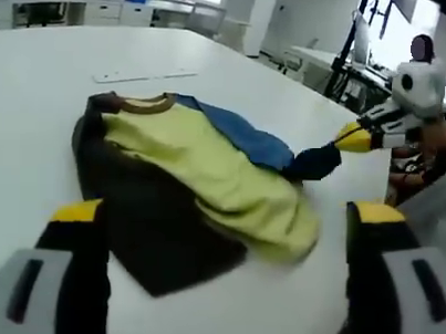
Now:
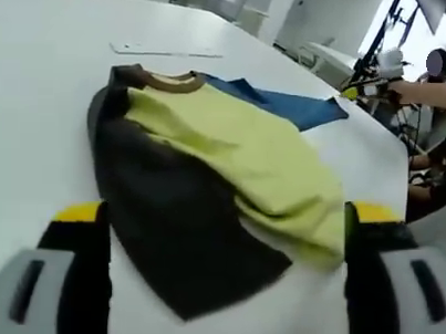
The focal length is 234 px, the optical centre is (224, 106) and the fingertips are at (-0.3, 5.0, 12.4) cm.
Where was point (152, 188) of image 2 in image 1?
[125, 193]
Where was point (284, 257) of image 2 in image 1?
[240, 247]
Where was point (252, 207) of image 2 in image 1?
[207, 206]
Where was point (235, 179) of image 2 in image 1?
[191, 184]
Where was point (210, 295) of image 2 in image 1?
[174, 277]
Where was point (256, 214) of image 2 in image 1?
[210, 211]
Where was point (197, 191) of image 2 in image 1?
[160, 194]
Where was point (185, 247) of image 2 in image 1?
[152, 238]
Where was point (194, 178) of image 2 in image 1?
[158, 184]
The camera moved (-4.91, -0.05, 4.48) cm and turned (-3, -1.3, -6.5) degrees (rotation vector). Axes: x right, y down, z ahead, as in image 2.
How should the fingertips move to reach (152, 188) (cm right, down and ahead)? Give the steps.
In image 1: (125, 193)
Lens distortion: too large to triangulate
Estimated depth ≈ 18.2 cm
Right of the camera ≈ -6.1 cm
Down from the camera ≈ 6.9 cm
From the fingertips = (right, down, depth) - fingertips = (-6.1, 6.9, 18.2) - (-0.3, 5.0, 12.4) = (-5.8, 1.9, 5.8) cm
Would the fingertips close on that exact spot? no
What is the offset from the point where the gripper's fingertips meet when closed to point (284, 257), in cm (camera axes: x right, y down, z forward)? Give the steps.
In image 1: (240, 247)
Lens distortion: too large to triangulate
Estimated depth ≈ 17.5 cm
Right of the camera ≈ 5.5 cm
Down from the camera ≈ 13.7 cm
From the fingertips = (right, down, depth) - fingertips = (5.5, 13.7, 17.5) - (-0.3, 5.0, 12.4) = (5.8, 8.7, 5.1) cm
Would the fingertips close on that exact spot? no
